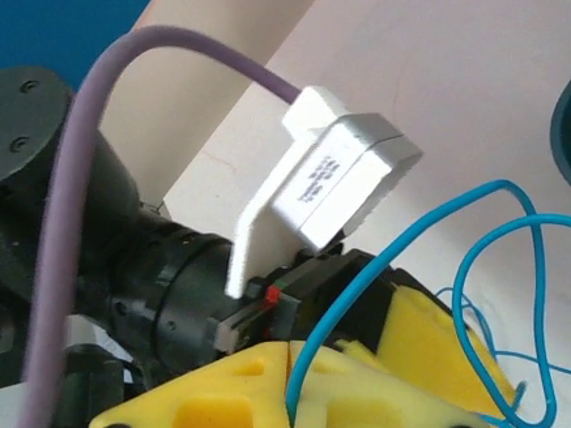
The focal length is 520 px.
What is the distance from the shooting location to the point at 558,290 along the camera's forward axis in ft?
1.000

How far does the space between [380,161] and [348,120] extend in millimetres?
17

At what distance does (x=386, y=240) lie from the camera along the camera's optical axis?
1.302 feet

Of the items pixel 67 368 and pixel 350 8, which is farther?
pixel 350 8

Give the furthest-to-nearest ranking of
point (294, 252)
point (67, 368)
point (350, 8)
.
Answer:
1. point (350, 8)
2. point (67, 368)
3. point (294, 252)

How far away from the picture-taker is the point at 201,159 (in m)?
0.605

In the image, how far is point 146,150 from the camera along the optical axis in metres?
0.651

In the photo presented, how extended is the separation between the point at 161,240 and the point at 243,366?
13.6cm

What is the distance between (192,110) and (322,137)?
1.690ft

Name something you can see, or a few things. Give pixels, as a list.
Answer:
- blue cable (379,264)

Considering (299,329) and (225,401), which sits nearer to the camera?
(225,401)

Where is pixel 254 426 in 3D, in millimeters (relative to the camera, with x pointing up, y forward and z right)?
(-27, 67, -4)

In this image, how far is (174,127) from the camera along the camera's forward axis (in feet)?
2.129

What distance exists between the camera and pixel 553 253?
31.2cm

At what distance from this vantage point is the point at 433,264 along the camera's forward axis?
364 mm

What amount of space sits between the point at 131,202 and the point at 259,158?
1.122 ft

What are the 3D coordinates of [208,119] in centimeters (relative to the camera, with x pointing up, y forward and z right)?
(12.4, 66.4, -10.0)

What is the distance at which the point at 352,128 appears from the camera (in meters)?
0.156
